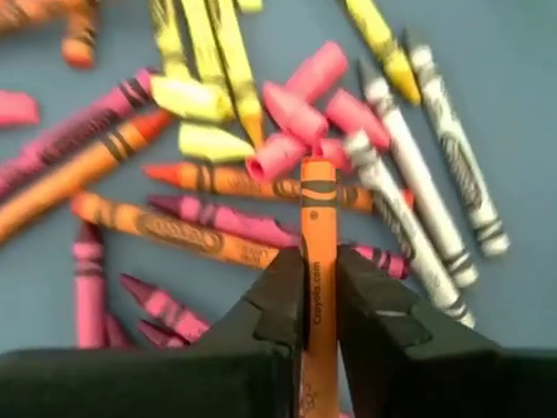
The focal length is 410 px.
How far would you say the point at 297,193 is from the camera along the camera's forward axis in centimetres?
14.0

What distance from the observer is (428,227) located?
0.145 meters

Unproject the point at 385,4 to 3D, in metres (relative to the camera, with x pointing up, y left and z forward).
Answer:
(0.079, -0.041, 0.155)

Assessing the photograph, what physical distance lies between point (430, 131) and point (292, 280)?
9.7 centimetres

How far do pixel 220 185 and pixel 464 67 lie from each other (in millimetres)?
104

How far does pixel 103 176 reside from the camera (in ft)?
0.463

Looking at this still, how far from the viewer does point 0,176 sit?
132 millimetres

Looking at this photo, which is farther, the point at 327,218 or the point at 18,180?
the point at 18,180

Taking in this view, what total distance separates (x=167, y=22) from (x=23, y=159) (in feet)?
0.220

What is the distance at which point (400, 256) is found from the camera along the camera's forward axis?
0.477ft

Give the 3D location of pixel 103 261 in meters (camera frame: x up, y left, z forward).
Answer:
(-0.018, 0.059, 0.138)

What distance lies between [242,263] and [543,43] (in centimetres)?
14.5

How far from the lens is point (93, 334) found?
0.130m

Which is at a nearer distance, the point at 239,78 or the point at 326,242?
the point at 326,242

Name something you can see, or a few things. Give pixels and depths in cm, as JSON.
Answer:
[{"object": "single orange crayon", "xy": [316, 273], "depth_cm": 9.3}]

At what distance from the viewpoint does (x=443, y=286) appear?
0.452 ft

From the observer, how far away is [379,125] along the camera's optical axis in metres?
0.143

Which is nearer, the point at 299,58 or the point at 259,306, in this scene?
the point at 259,306
